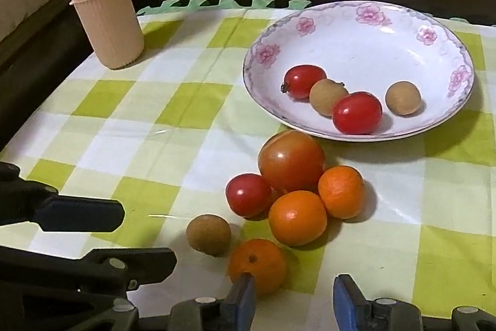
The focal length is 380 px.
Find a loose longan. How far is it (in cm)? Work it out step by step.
Position in the image: (208, 236)
Edge pixels: (187, 227), (230, 240)
Size in pixels = sqrt((230 - 187)**2 + (240 - 227)**2) = 45 px
Actual size ~ 2.8 cm
Depth = focal length * actual size / size in pixels = 380 * 2.8 / 45 = 23.6 cm
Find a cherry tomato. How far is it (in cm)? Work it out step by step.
Position in the image: (248, 194)
Edge pixels: (230, 208), (269, 184)
Size in pixels = sqrt((269 - 230)**2 + (208 - 184)**2) = 46 px
Actual size ~ 2.9 cm
Depth = focal length * actual size / size in pixels = 380 * 2.9 / 46 = 24.0 cm
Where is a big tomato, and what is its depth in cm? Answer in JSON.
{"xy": [291, 160], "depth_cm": 22.8}
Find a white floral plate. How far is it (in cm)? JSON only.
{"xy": [360, 46], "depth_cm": 32.8}
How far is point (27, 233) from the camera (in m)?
0.256
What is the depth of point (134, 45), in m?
0.361
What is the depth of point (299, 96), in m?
0.287
